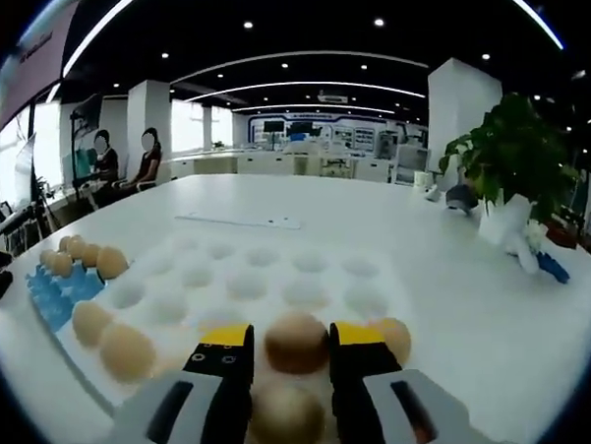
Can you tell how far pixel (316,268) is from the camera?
0.205 m.
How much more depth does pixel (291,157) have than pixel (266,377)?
2.459 m.
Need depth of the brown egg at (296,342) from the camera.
0.095 m.
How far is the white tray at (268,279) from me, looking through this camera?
0.187 m.
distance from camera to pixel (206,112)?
5.455 m.
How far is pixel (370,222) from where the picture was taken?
0.418 m.
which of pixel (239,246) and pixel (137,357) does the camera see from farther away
Pixel (239,246).
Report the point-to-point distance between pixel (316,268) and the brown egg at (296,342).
0.113 m.
